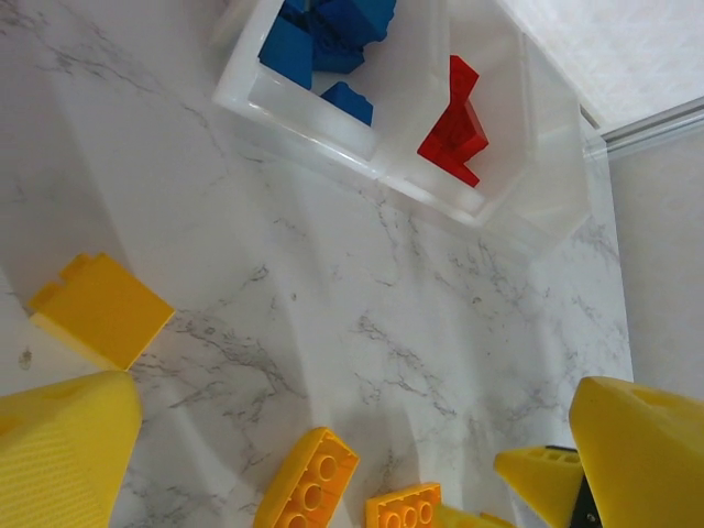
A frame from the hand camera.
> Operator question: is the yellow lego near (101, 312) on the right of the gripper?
no
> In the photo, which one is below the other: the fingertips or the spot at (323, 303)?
The fingertips appear below the spot at (323, 303) in the photo.
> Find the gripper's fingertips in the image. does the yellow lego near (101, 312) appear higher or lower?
The yellow lego near (101, 312) is higher in the image.
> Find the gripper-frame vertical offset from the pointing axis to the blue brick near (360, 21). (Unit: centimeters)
You'd move 7.2 centimeters up.
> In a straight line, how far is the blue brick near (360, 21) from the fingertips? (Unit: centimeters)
The blue brick near (360, 21) is 26.4 centimeters away.
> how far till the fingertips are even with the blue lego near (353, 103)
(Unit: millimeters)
230 millimeters in the pointing direction.
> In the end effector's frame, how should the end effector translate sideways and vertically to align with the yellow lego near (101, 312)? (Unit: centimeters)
You'd move 9.9 centimeters left and 2.7 centimeters down.
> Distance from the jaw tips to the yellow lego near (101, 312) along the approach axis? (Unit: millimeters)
65 millimeters forward.
